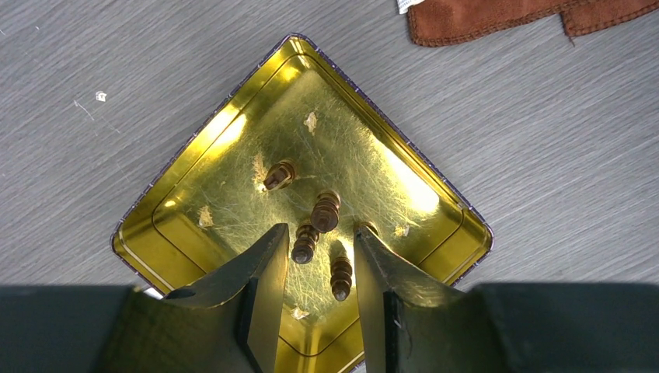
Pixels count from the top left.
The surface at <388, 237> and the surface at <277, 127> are 112 mm apart.
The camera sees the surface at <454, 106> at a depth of 231 mm.
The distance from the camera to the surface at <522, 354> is 30 mm.
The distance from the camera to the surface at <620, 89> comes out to 225 mm.
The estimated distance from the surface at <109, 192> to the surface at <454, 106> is 259 mm.
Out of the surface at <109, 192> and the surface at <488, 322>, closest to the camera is the surface at <488, 322>.
